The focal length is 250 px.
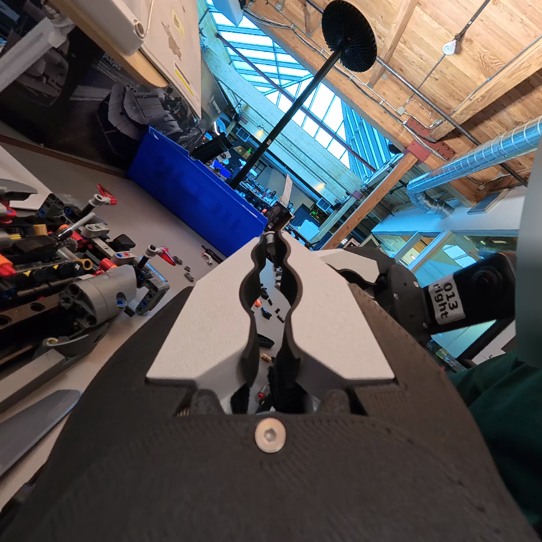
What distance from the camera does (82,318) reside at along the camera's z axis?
0.436 feet

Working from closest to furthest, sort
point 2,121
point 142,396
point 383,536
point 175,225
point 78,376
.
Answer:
1. point 383,536
2. point 142,396
3. point 78,376
4. point 2,121
5. point 175,225

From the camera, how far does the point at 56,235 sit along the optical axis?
0.15 meters

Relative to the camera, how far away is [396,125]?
386.9cm

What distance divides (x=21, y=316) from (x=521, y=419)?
0.41 meters

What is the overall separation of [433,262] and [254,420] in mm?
4756

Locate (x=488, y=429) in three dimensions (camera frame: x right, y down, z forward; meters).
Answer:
(0.226, 0.164, 0.265)

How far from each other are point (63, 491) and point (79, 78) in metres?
0.43

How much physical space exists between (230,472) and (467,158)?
3.75 metres

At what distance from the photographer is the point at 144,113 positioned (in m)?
0.43

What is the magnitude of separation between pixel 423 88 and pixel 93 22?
468.7 centimetres

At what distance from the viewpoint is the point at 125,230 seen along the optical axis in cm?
30.7

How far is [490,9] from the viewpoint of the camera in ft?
7.17

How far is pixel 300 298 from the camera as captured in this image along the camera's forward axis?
3.48 inches

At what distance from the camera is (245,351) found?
2.80 inches

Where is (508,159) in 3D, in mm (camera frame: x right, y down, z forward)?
(2222, -1054, 2301)

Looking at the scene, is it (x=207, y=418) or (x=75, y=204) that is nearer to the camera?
(x=207, y=418)

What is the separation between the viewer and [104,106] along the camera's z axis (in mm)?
359

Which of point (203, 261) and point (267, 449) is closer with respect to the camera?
point (267, 449)

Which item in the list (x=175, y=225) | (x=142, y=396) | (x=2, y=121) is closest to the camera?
(x=142, y=396)

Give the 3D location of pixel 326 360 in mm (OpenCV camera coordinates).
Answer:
(15, 24, 68)

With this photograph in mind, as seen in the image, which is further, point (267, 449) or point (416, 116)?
point (416, 116)

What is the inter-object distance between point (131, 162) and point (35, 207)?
12.89 inches
